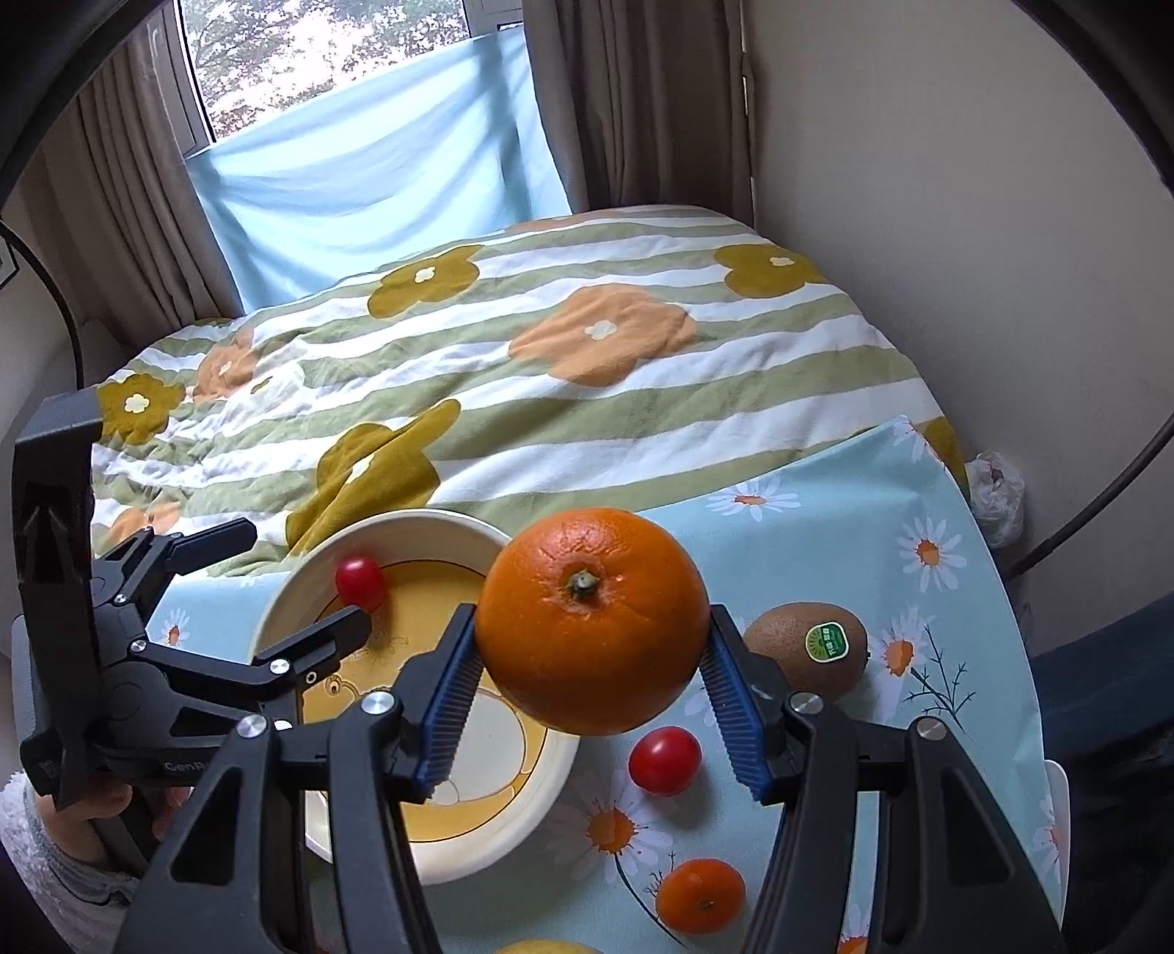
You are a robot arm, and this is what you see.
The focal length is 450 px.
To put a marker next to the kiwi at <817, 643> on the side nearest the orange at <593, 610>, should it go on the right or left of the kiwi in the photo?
Left.
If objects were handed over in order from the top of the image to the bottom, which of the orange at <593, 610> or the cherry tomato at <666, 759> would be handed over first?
The orange.
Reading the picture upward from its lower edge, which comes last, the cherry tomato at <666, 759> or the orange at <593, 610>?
The orange.
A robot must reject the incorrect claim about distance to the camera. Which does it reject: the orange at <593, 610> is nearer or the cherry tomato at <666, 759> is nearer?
The cherry tomato is nearer.
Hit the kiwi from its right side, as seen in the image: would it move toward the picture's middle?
Yes.
